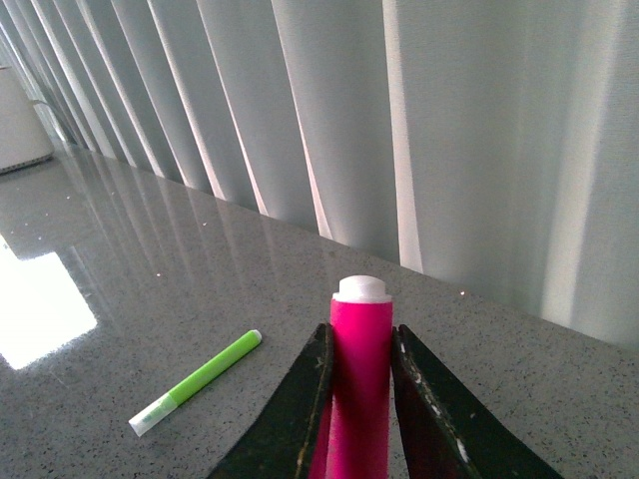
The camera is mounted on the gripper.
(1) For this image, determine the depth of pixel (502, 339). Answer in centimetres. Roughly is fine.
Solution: 35 cm
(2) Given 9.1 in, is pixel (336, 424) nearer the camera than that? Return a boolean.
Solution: true
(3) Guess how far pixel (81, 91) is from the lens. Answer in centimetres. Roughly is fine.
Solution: 107 cm
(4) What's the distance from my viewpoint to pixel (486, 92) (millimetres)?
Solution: 342 mm
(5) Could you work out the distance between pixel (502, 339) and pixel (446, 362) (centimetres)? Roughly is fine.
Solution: 6 cm
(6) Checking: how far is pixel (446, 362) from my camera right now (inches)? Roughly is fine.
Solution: 13 in
